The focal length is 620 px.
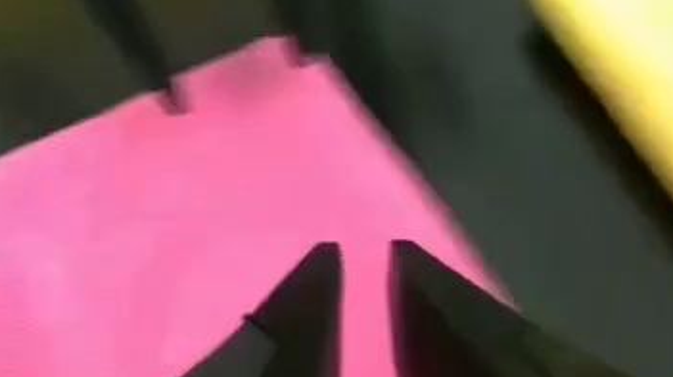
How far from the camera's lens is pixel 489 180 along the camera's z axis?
18.0 centimetres

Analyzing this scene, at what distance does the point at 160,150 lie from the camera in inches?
7.95

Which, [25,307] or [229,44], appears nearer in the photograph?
[25,307]

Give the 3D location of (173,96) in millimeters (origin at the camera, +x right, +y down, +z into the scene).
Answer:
(-46, -26, 172)

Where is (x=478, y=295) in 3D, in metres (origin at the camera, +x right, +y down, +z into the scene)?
(0.018, 0.014, 0.084)

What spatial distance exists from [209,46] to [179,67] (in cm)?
1.4

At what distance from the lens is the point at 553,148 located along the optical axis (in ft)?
0.597

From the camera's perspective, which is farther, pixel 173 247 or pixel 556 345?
pixel 173 247

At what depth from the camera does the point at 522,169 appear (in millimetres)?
180

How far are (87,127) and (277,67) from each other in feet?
0.227

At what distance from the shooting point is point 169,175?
0.645 feet

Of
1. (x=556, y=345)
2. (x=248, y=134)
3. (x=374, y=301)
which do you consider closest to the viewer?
(x=556, y=345)

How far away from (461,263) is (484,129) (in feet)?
0.145

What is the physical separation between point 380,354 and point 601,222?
0.222 ft

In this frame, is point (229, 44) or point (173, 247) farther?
point (229, 44)

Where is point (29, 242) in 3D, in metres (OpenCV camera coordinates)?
(-0.097, 0.017, 0.192)

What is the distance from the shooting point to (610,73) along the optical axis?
17.4cm

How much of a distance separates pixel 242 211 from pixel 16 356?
0.076 metres

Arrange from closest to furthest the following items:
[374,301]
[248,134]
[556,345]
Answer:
[556,345], [374,301], [248,134]

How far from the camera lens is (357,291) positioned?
0.168 metres

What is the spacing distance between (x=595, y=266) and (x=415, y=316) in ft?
0.304

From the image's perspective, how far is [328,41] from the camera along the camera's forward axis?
21.8 centimetres

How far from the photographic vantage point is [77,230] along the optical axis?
7.55 inches
